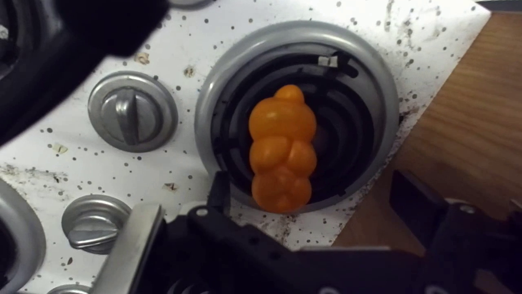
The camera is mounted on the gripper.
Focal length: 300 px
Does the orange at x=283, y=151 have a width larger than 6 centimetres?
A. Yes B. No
B

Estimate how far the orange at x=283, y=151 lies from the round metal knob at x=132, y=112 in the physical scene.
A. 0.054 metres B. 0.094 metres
B

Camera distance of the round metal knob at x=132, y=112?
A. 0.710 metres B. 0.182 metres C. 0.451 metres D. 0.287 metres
B

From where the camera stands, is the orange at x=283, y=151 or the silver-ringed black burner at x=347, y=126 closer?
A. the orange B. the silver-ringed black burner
A

